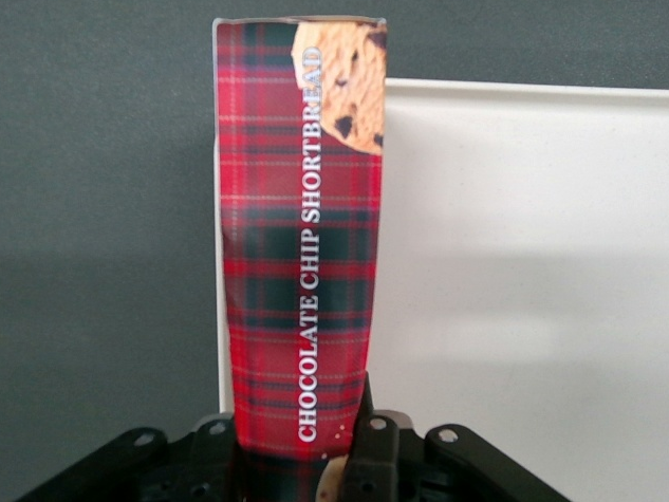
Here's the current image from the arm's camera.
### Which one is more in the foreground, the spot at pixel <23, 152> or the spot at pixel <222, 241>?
The spot at pixel <222, 241>

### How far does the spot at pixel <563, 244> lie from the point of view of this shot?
20.1 centimetres

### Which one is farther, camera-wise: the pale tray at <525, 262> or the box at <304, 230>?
The pale tray

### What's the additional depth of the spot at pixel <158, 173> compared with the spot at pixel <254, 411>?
9.3 centimetres

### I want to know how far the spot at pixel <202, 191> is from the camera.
19.4 centimetres

